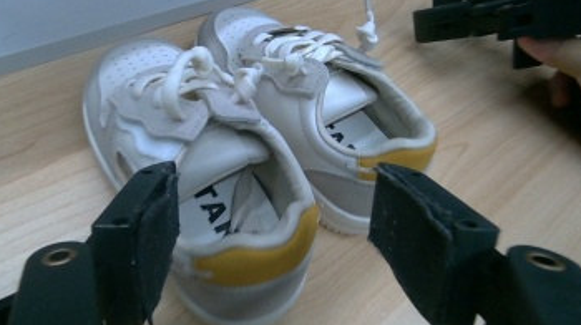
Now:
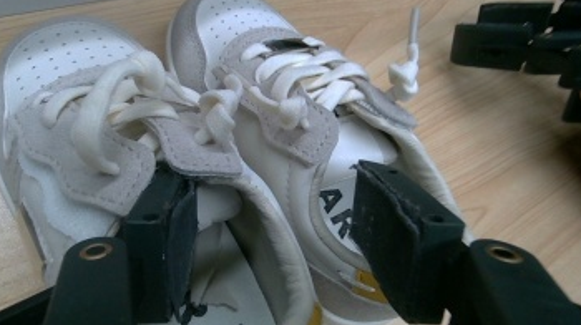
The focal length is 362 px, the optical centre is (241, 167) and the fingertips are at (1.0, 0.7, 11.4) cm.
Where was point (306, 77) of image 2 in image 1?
[299, 45]
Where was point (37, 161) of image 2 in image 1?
[130, 119]
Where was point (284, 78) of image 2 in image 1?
[285, 47]
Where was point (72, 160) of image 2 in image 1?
[154, 115]
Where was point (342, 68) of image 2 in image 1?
[324, 38]
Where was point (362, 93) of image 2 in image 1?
[341, 51]
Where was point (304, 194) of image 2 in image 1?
[312, 116]
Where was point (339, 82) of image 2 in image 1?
[323, 46]
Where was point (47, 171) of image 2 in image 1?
[136, 125]
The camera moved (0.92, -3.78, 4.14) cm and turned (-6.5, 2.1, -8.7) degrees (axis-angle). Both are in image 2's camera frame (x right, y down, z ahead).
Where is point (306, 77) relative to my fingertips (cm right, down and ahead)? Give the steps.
Match in image 1: (299, 45)
Lens distortion: small
Without the rotation = (299, 45) rotated by (6.5, -2.1, 8.7) degrees = (309, 8)
Parallax in y = 8 - 77 = -69 px
Pixels from centre = 8 - 167 = -159 px
Depth = (focal length * move down - pixels from centre * move ahead) / parallax = (362 * (-3.78) - (-159) * 4.14) / (-69) = (-1368.36 - (-658.26)) / (-69) = -710.1 / (-69) = 10.3 cm
Right of the camera = (x - centre x) * depth / focal length = (306 - 241) * 10.3 / 362 = 1.8 cm
Down from the camera = (y - centre y) * depth / focal length = (77 - 167) * 10.3 / 362 = -2.6 cm
Offset = (right, down, depth) - fingertips = (1.8, -2.6, 10.3) - (1.0, 0.7, 11.4) = (0.8, -3.3, -1.1) cm
If I closed now, would that point be between the fingertips? no
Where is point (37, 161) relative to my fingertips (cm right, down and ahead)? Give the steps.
Match in image 1: (130, 119)
Lens distortion: small
Without the rotation = (130, 119) rotated by (6.5, -2.1, 8.7) degrees = (124, 58)
Parallax in y = 58 - 161 = -103 px
Pixels from centre = 58 - 167 = -109 px
Depth = (focal length * move down - pixels from centre * move ahead) / parallax = (362 * (-3.78) - (-109) * 4.14) / (-103) = (-1368.36 - (-451.26)) / (-103) = -917.1 / (-103) = 8.9 cm
Right of the camera = (x - centre x) * depth / focal length = (37 - 241) * 8.9 / 362 = -5.0 cm
Down from the camera = (y - centre y) * depth / focal length = (161 - 167) * 8.9 / 362 = -0.1 cm
Offset = (right, down, depth) - fingertips = (-5.0, -0.1, 8.9) - (1.0, 0.7, 11.4) = (-6.0, -0.8, -2.5) cm
If I closed now, would that point be between the fingertips? no
